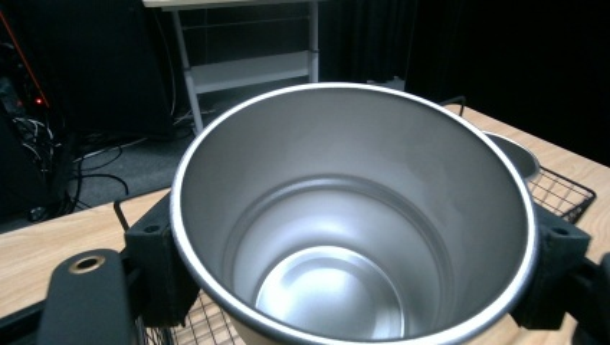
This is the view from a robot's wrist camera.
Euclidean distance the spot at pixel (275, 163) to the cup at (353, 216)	1.6 inches
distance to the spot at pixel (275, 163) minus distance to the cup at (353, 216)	-0.9 inches
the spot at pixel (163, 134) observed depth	59.8 inches
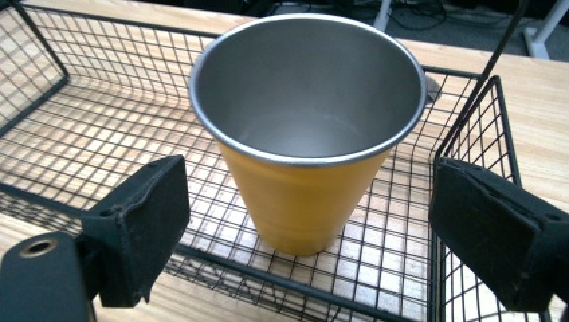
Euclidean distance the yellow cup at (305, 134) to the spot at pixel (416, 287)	4.3 inches
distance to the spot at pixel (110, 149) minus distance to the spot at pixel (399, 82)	4.8 inches
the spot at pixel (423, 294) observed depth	6.5 inches
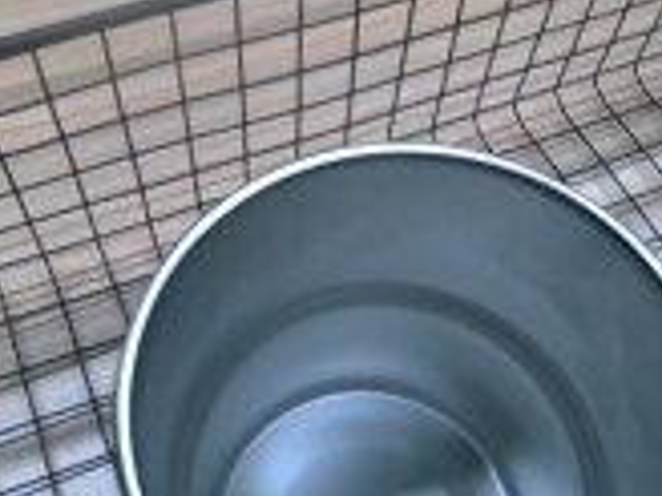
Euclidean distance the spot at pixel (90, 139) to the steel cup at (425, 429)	4.6 inches
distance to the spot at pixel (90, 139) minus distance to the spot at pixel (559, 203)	4.0 inches
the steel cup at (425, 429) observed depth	7.8 inches
